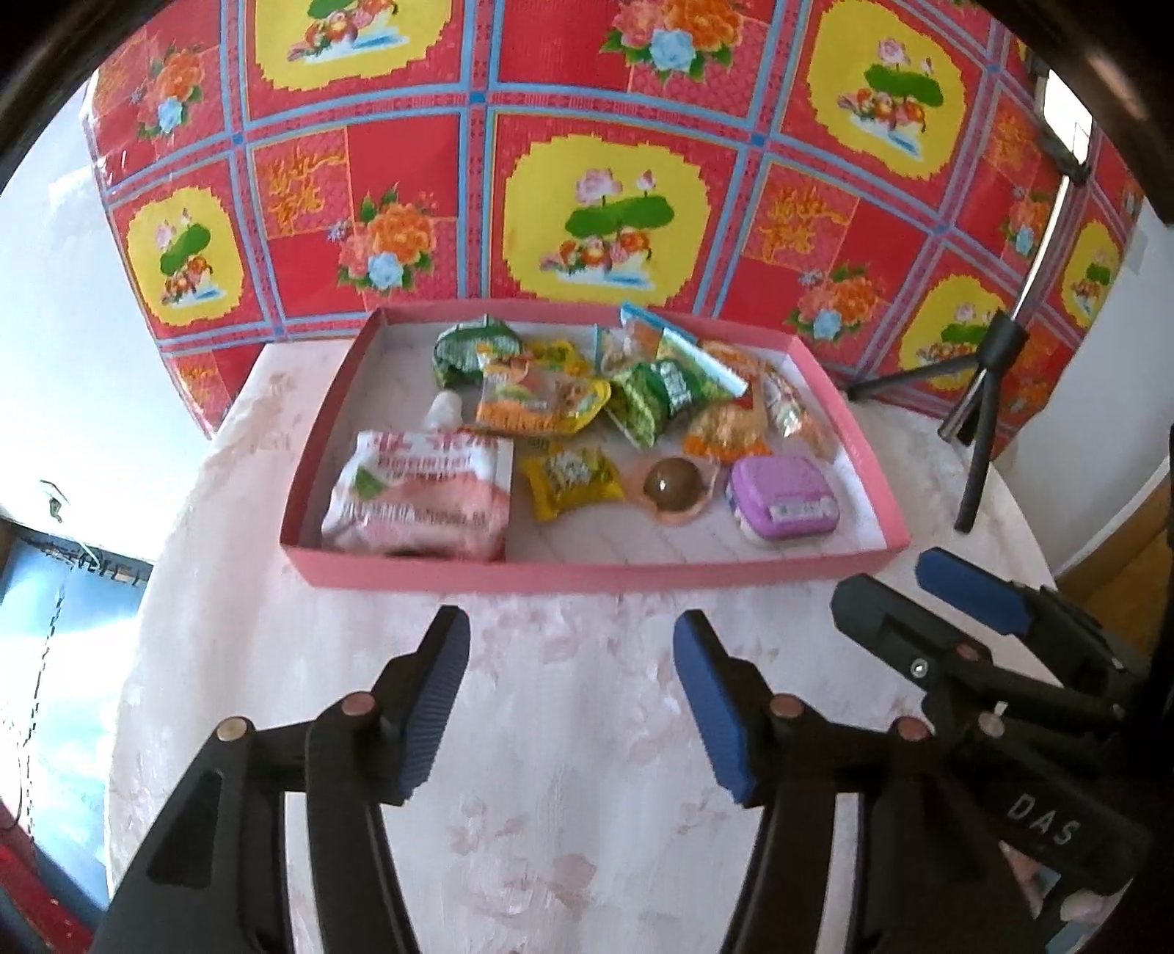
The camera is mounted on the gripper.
Q1. What length does the yellow packet have? Round it. Reply in plain English.
A1. At full length, the yellow packet measures close to 0.04m.

Q2. Checking: how far is the shallow pink box from my camera right now? Round it. Reply in plain English.
A2. The depth of the shallow pink box is 0.16m.

Q3. For a 0.05m opening, is the yellow packet narrow enough?
A3. Yes.

Q4. Which of the purple tin or the white-and-pink spouted pouch is the shorter distance from the camera? Reply in plain English.
A4. Of the purple tin and the white-and-pink spouted pouch, the shallower in depth is the white-and-pink spouted pouch.

Q5. Next, the distance between the white-and-pink spouted pouch @ (x=422, y=489) and the yellow packet @ (x=568, y=481). Round it. Reply in plain English.
A5. From the white-and-pink spouted pouch to the yellow packet it is 0.06m.

Q6. What's the 3D distance the peach cup @ (x=671, y=489) to the shallow pink box @ (x=588, y=572)? Round it. Reply in plain English.
A6. The direct distance between the peach cup and the shallow pink box works out to 0.07m.

